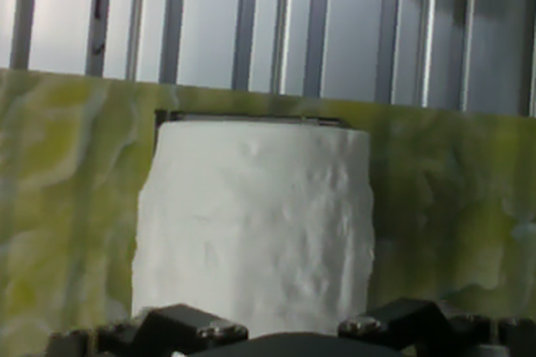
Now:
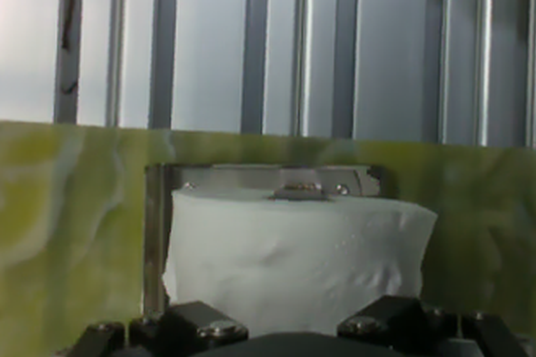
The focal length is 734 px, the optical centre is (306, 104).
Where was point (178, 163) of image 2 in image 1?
[181, 111]
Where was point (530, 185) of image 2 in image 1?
[460, 140]
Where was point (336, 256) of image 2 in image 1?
[288, 162]
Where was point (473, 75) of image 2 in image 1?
[418, 52]
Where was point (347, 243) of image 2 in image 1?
[297, 153]
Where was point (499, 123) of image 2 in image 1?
[437, 93]
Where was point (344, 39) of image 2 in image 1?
[317, 19]
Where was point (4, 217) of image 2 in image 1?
[43, 148]
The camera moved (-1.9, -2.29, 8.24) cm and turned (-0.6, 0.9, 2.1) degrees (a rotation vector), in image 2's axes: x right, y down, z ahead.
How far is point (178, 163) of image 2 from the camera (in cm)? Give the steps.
Match in image 1: (181, 111)
Lens distortion: small
Corrected for the turn = (181, 111) rotated by (0.6, -0.9, -2.1) degrees = (169, 108)
Parallax in y = 108 - 163 = -55 px
Pixels from centre = 108 - 104 = 4 px
Depth = (focal length · move down - pixels from centre · move ahead) / parallax = (734 · (-2.29) - 4 · 8.24) / (-55) = (-1680.86 - 32.96) / (-55) = -1713.82 / (-55) = 31.2 cm
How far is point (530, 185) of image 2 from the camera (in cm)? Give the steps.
Match in image 1: (460, 140)
Lens distortion: small
Corrected for the turn = (460, 140) rotated by (0.6, -0.9, -2.1) degrees = (449, 127)
Parallax in x = 449 - 530 = -81 px
Pixels from centre = 449 - 306 = 143 px
Depth = (focal length · move right - pixels from centre · move ahead) / parallax = (734 · (-1.9) - 143 · 8.24) / (-81) = (-1394.6 - 1178.32) / (-81) = -2572.92 / (-81) = 31.8 cm
